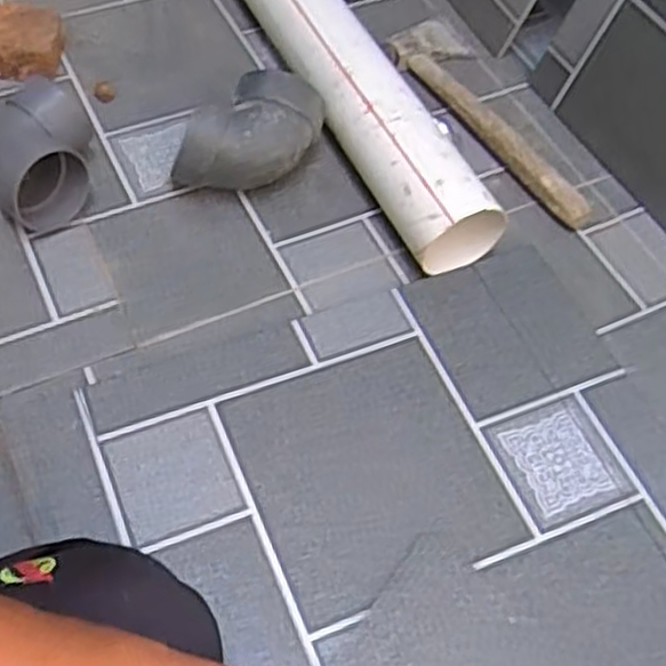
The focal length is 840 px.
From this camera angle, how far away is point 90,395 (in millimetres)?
688

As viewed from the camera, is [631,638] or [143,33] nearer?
[631,638]

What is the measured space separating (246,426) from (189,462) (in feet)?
0.182

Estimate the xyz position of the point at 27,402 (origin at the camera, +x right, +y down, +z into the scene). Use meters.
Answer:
(-0.249, 0.057, 0.677)

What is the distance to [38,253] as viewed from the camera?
0.756 meters

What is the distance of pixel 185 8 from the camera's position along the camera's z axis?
97.9 cm

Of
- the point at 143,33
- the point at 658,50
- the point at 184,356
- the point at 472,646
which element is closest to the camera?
the point at 472,646

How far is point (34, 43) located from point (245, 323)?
15.31 inches

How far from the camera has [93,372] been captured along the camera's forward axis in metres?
0.702

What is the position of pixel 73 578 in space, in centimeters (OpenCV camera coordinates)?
(-13.8, 13.0, 45.0)

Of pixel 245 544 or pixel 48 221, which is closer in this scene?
pixel 245 544

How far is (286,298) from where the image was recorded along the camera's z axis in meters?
0.768

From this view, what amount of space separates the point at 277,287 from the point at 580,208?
328 millimetres

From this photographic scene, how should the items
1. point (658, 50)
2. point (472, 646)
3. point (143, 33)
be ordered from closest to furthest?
point (472, 646), point (658, 50), point (143, 33)

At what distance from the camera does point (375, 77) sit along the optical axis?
32.27 inches

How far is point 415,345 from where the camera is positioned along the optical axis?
0.753 metres

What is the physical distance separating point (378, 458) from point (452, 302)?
17.9 centimetres

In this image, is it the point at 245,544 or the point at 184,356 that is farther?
the point at 184,356

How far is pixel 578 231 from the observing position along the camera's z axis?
34.09 inches

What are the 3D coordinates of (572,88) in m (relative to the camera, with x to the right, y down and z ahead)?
(0.264, -0.271, 0.937)

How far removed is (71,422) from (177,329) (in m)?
0.124

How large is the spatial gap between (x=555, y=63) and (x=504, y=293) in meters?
0.314

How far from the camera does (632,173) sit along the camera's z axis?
904mm
